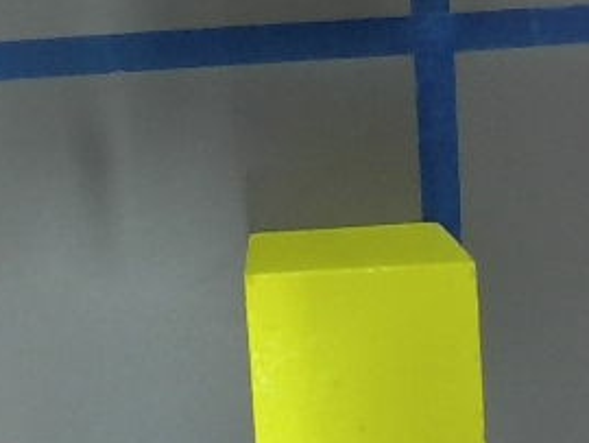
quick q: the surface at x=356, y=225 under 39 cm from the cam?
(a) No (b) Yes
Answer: b
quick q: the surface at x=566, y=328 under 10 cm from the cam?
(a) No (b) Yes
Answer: a
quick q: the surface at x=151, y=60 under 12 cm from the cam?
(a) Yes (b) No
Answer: b
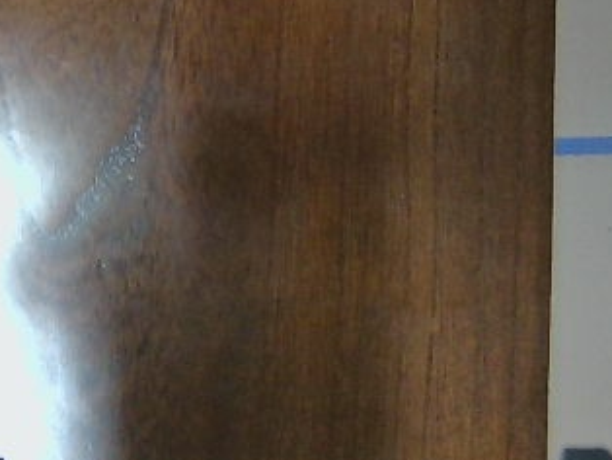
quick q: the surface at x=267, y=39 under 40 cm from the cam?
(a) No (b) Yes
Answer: b
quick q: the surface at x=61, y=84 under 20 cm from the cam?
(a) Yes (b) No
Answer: b
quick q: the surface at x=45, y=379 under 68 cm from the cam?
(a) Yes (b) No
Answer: a
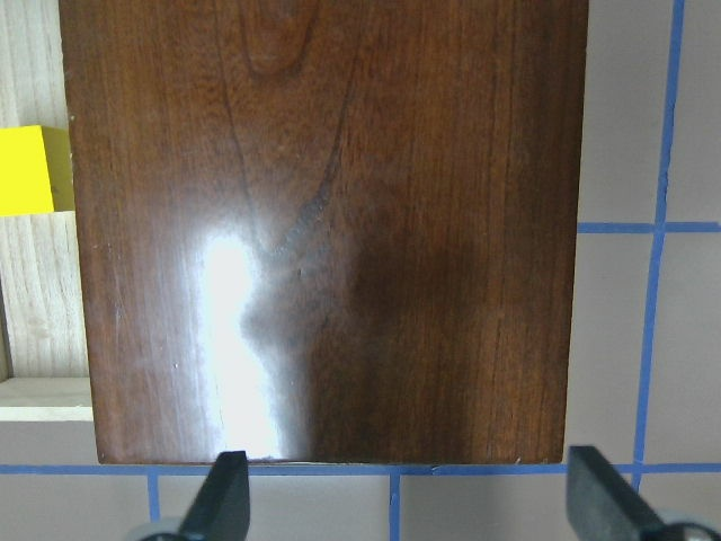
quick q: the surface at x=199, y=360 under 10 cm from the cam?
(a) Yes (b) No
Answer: b
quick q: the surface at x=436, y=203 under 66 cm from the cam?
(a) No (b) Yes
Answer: b
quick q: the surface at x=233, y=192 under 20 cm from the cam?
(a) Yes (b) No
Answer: b
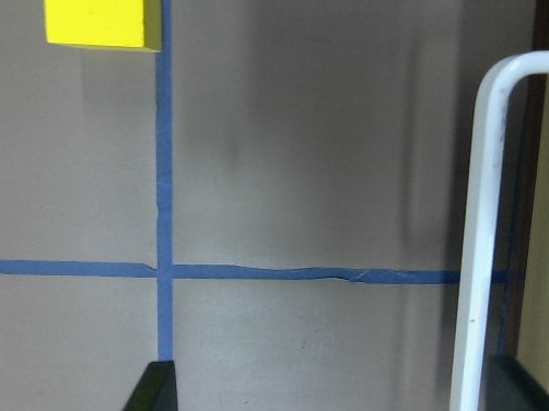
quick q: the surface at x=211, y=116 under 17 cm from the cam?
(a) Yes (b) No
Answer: b
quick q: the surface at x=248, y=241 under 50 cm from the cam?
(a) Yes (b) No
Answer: a
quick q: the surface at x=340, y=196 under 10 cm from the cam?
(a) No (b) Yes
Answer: a
